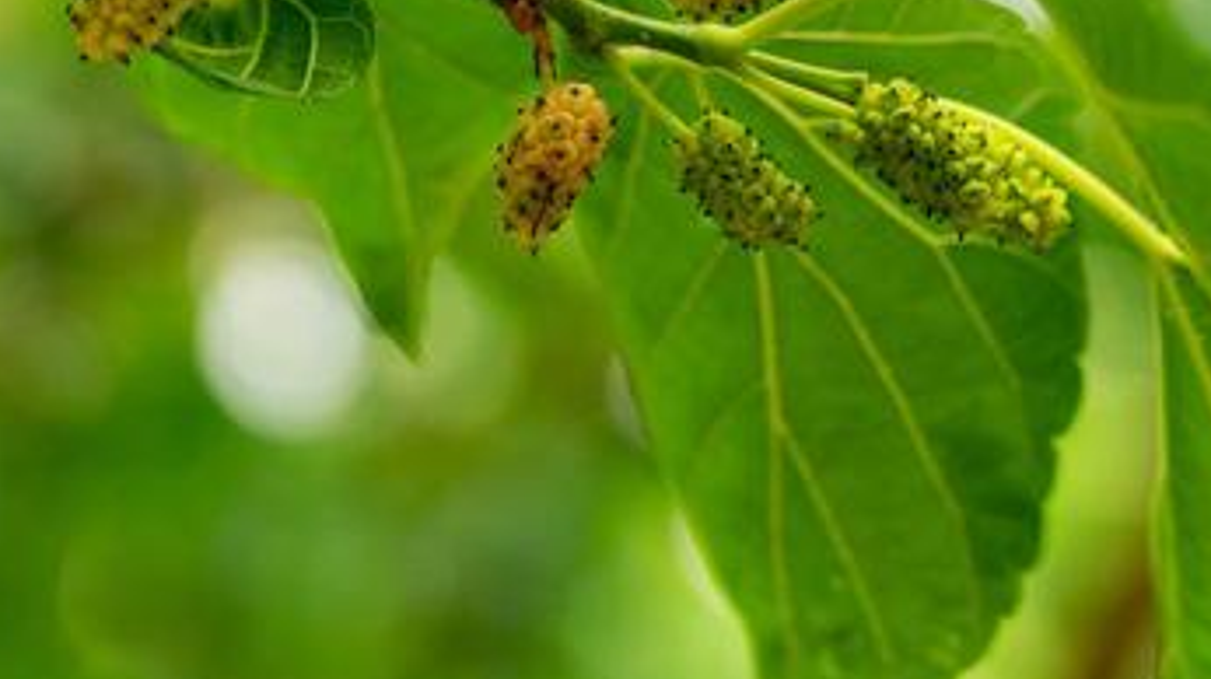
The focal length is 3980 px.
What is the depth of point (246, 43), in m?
0.306
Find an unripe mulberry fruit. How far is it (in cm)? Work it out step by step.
Location: (957, 166)
Edges: (859, 106), (1065, 229)
Apparent size = sqrt((1065 - 859)^2 + (229 - 106)^2) = 240 px
Actual size: about 1.8 cm
Distance from the camera = focal length * actual size / apparent size = 3980 * 1.8 / 240 = 29.9 cm
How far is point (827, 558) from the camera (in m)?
0.351
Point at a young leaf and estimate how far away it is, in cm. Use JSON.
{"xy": [848, 376], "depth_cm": 34.3}
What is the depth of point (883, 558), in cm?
34.7
